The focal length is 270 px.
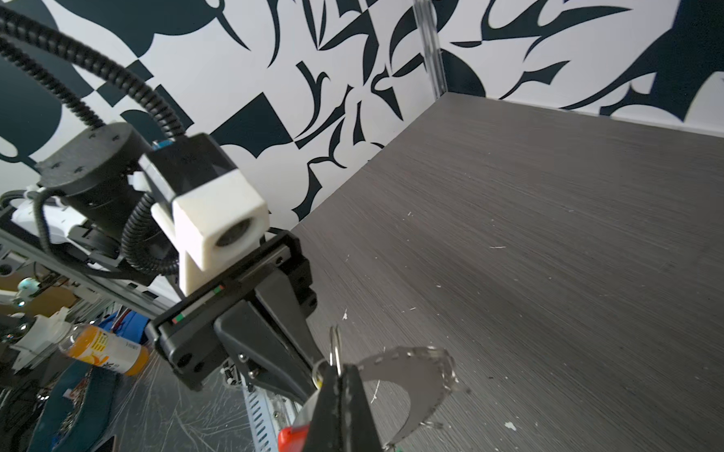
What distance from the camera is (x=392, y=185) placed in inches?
27.07

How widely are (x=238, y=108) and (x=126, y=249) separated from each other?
21.44 inches

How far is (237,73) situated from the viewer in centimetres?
58.3

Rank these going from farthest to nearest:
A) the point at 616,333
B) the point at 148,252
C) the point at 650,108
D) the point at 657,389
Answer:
1. the point at 650,108
2. the point at 616,333
3. the point at 657,389
4. the point at 148,252

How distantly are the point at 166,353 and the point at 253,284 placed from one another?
54 millimetres

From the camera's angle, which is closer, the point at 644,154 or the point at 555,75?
the point at 644,154

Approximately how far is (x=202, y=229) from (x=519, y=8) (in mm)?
749

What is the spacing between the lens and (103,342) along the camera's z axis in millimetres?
573

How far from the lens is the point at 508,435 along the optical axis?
33.8 centimetres

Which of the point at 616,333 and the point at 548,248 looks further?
the point at 548,248

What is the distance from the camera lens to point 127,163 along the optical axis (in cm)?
16.3

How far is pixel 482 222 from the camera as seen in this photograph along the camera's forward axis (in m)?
0.524

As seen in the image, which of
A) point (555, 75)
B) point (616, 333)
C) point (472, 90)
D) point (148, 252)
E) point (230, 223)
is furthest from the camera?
point (472, 90)

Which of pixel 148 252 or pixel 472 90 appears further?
pixel 472 90

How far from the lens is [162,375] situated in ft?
1.962

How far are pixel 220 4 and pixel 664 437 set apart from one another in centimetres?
87.0

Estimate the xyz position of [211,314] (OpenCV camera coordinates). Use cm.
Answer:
(-8.7, 4.7, 15.0)

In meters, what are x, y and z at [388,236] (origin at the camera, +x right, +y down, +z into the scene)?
(0.052, 0.023, 0.593)

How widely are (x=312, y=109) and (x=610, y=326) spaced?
692mm

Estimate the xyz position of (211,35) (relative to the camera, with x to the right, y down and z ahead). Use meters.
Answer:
(-0.309, -0.365, 0.531)

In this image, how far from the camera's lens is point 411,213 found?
1.986 ft

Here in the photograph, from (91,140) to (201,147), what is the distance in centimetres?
12.9

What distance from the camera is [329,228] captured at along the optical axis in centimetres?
68.7
